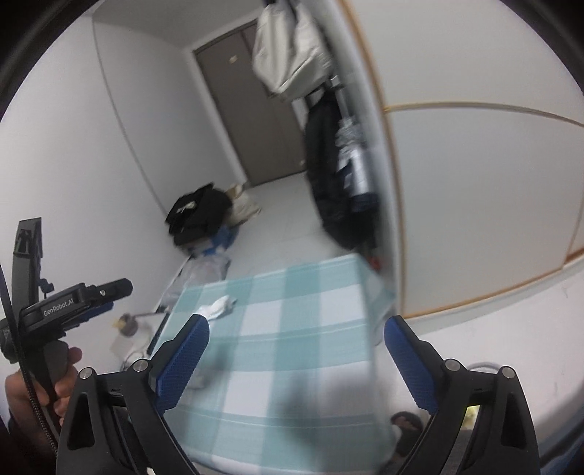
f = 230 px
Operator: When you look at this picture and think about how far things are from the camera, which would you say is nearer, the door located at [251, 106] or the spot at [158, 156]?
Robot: The spot at [158, 156] is closer to the camera.
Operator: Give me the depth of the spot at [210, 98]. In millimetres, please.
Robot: The camera is 1952 mm from the spot at [210, 98].
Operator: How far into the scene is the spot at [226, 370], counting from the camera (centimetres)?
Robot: Looks like 31.2 cm.
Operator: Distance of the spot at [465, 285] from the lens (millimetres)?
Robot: Estimated at 484 mm.
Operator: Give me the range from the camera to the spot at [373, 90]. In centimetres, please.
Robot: Close to 26.7 cm.
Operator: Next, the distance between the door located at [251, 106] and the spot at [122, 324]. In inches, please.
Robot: Approximately 91.7 in.
